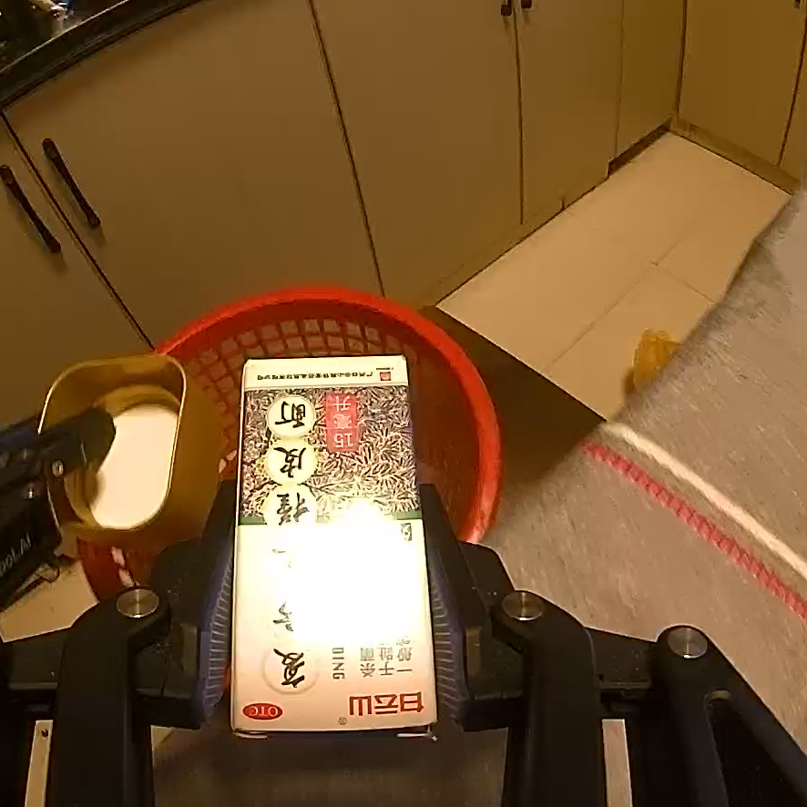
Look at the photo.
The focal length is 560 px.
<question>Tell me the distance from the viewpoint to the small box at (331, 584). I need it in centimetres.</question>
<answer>8.9 cm</answer>
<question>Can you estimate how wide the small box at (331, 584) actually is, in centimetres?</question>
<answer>3.3 cm</answer>
